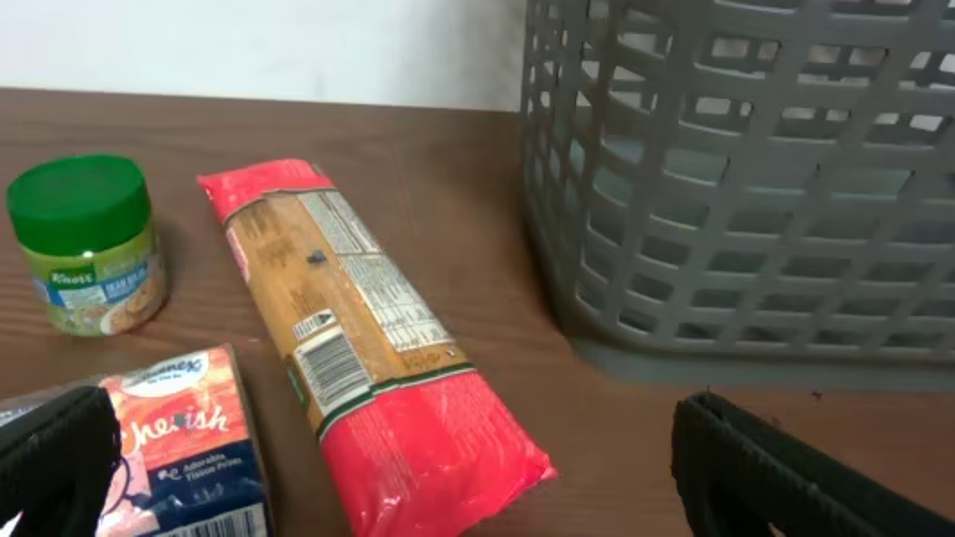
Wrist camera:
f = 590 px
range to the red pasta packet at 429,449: 24cm
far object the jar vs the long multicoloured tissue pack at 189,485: The jar
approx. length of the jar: 10cm
